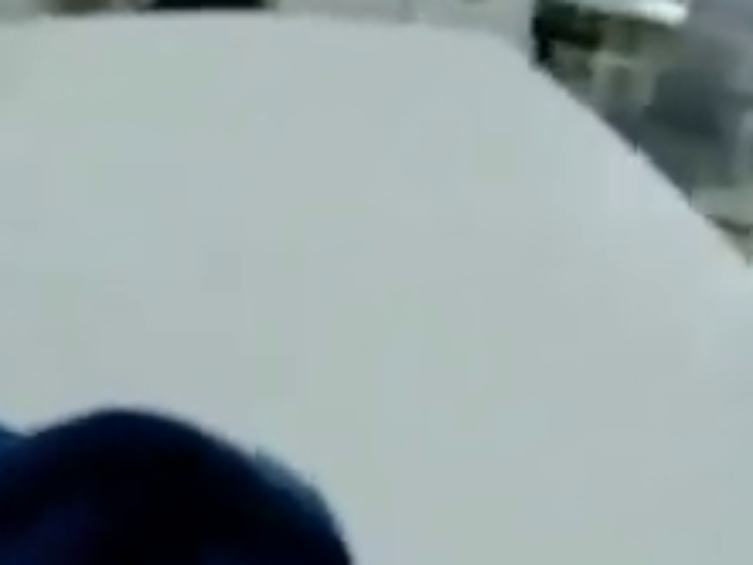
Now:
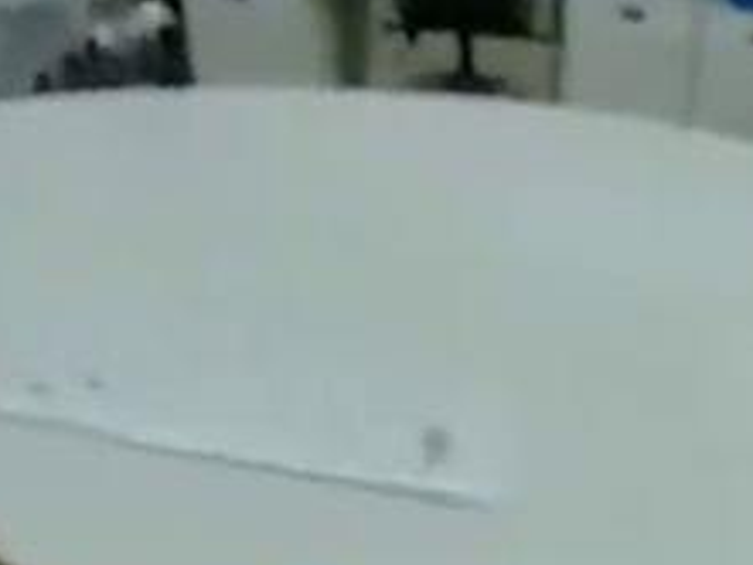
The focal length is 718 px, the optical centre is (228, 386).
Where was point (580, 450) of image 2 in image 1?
[45, 144]
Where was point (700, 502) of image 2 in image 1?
[138, 155]
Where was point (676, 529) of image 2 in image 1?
[106, 167]
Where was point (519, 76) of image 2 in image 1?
hidden
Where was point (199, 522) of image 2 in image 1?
out of view
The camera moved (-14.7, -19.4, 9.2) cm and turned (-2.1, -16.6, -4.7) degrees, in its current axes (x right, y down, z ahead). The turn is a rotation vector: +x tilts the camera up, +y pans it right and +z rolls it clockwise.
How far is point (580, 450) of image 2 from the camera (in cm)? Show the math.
In image 1: (45, 144)
Lens distortion: too large to triangulate
Depth ≈ 31.4 cm
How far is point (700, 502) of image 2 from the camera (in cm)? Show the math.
In image 1: (138, 155)
Lens distortion: too large to triangulate
Depth ≈ 27.8 cm
